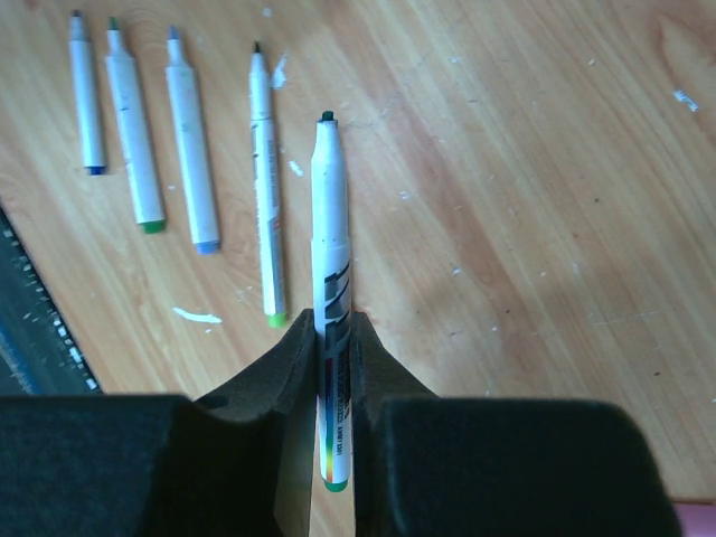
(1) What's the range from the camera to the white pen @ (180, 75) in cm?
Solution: 21.1
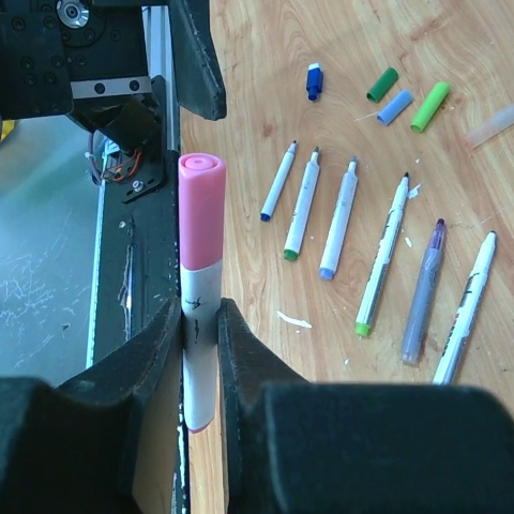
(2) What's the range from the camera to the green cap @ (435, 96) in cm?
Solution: 33.2
